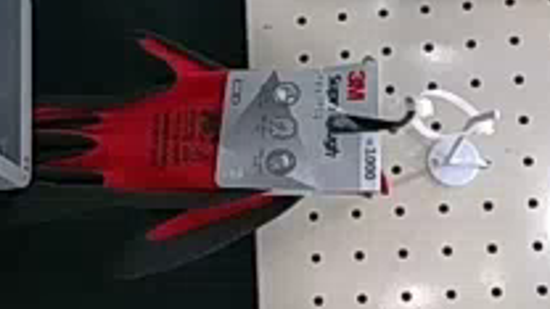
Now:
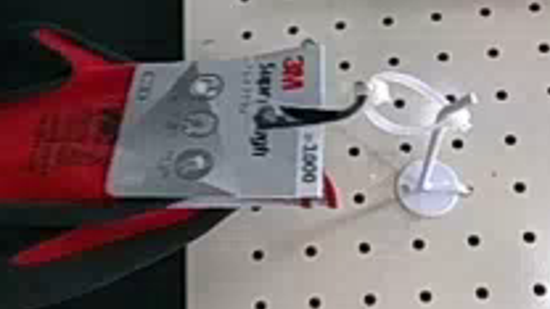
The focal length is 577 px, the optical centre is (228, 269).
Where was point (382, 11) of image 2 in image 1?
[420, 0]
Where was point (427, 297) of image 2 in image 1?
[448, 251]
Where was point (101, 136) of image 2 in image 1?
[204, 134]
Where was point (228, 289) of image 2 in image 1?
[290, 244]
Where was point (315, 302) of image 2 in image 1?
[360, 255]
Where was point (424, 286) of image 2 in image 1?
[446, 242]
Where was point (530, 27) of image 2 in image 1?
[547, 16]
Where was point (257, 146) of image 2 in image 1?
[329, 148]
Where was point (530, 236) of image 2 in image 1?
[533, 202]
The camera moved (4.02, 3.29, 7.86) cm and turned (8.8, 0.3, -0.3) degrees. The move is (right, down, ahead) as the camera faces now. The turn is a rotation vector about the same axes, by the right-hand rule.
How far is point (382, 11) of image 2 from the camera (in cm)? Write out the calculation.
Match in image 1: (420, 0)
Lens distortion: small
With the camera's turn undone = (420, 0) rotated by (-8.8, -0.3, 0.3) degrees = (407, 103)
Shift in y = 103 - 11 = 92 px
Pixels from centre = 103 - 269 = -166 px
Depth = (focal length × move down - pixels from centre × move ahead) / shift = (577 × 3.29 - (-166) × 7.86) / 92 = (1898.33 - (-1304.76)) / 92 = 3203.09 / 92 = 34.8 cm
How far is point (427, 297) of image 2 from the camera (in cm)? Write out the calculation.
Match in image 1: (448, 251)
Lens distortion: small
With the camera's turn undone = (448, 251) rotated by (-8.8, -0.3, 0.3) degrees = (446, 341)
Shift in y = 341 - 297 = 44 px
Pixels from centre = 341 - 269 = 72 px
Depth = (focal length × move down - pixels from centre × move ahead) / shift = (577 × 3.29 - 72 × 7.86) / 44 = (1898.33 - 565.92) / 44 = 1332.41 / 44 = 30.3 cm
